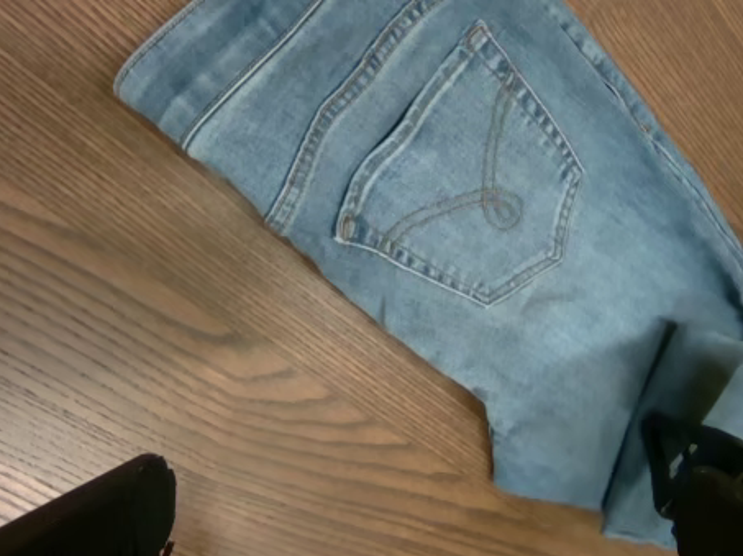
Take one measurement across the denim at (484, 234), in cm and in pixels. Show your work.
Actual span ≈ 22.4 cm
Edges: (387, 329), (633, 90)
Span in the image = √((633 - 387)² + (329 - 90)²) = 343 px
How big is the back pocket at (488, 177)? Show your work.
Actual span ≈ 13.1 cm
Edges: (413, 271), (544, 108)
Span in the image = √((544 - 413)² + (271 - 108)²) = 209 px
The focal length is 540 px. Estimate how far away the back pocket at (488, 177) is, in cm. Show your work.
Depth = focal length · actual span / span in the image = 540 · 13.1 / 209 = 33.8 cm
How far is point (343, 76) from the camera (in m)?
0.29
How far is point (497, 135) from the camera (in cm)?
32.6
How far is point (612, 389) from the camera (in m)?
0.40
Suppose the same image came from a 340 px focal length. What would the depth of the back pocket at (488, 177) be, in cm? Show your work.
Depth = focal length · actual span / span in the image = 340 · 13.1 / 209 = 21.3 cm
